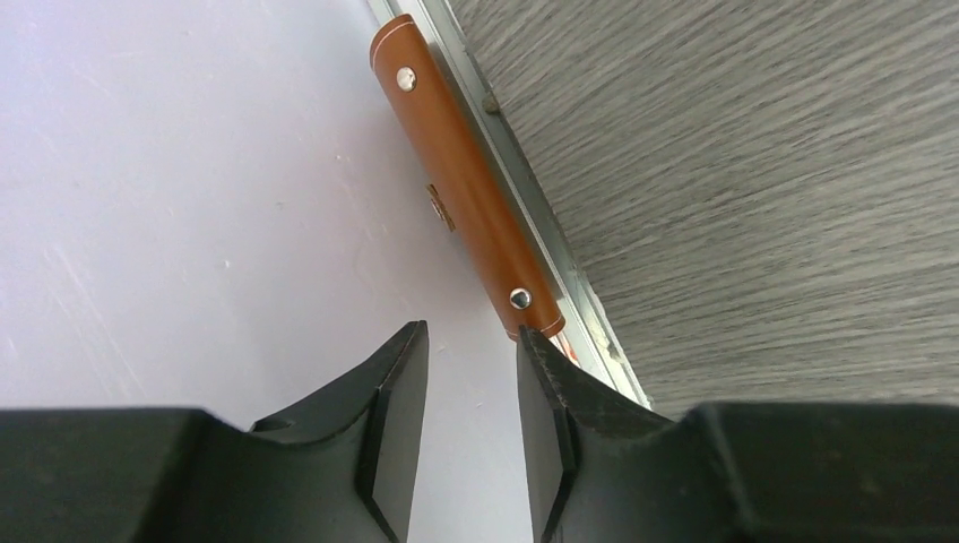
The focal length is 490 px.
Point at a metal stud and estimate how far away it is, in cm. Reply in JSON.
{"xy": [520, 299], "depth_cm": 15.2}
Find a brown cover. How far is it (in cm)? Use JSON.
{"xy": [434, 123], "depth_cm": 14.2}
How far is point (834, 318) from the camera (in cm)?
11.1
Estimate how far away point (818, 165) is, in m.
0.10
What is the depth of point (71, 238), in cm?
12.5
